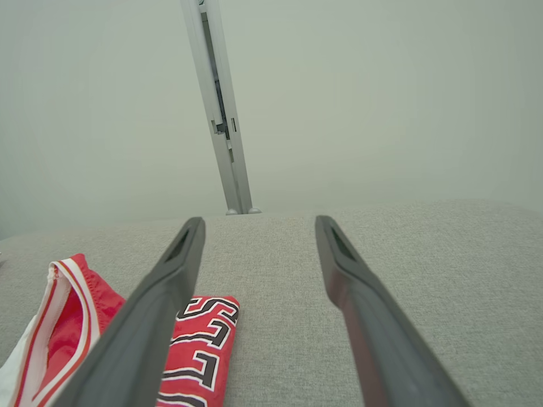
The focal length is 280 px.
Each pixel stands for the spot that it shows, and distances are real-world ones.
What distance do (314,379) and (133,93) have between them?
2.451 feet

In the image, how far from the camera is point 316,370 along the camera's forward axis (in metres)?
0.224

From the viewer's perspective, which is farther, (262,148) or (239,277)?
(262,148)

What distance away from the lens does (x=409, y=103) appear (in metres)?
0.663

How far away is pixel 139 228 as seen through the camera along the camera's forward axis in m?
0.497

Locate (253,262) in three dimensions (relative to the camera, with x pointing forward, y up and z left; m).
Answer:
(0.353, -0.074, 0.024)

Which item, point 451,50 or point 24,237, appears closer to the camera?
point 24,237

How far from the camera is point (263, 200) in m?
0.801

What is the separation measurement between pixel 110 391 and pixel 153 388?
1.4 cm

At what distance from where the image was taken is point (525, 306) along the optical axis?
10.29 inches

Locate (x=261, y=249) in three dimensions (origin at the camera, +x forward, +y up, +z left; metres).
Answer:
(0.379, -0.063, 0.015)

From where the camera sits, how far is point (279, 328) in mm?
262

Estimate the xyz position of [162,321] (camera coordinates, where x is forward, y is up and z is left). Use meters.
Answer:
(0.067, -0.029, 0.027)

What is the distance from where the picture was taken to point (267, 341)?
25.1 cm

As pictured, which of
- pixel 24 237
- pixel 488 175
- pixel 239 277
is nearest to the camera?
pixel 239 277

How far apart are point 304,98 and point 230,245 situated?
437mm

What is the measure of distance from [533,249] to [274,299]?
306 mm

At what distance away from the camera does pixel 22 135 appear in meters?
0.765

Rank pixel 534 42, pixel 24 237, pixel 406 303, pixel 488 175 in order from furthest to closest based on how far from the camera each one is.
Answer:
pixel 488 175 > pixel 534 42 > pixel 24 237 > pixel 406 303

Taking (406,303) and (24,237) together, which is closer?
(406,303)

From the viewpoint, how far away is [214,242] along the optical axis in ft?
1.346

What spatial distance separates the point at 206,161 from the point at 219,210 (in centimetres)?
15.2

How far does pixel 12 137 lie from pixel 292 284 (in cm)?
98.0
